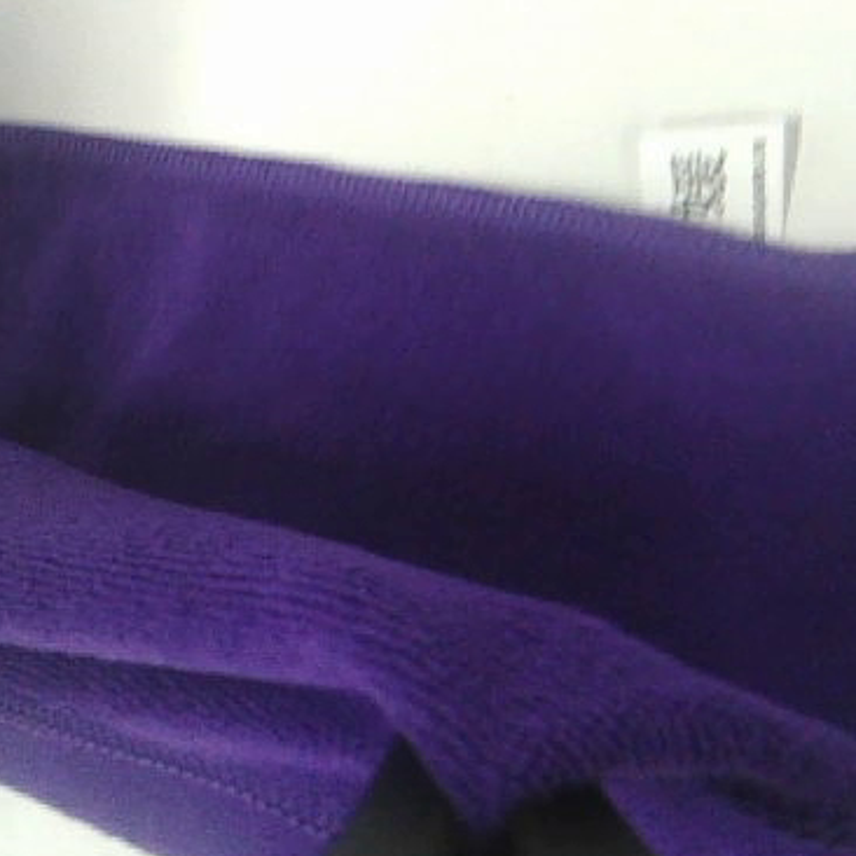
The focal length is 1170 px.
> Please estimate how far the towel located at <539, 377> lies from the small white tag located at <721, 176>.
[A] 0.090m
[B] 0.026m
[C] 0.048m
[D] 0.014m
C
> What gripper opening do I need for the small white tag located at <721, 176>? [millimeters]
18mm
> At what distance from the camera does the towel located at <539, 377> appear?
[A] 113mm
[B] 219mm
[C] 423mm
B
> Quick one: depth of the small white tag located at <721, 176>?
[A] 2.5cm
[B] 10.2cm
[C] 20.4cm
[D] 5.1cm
C
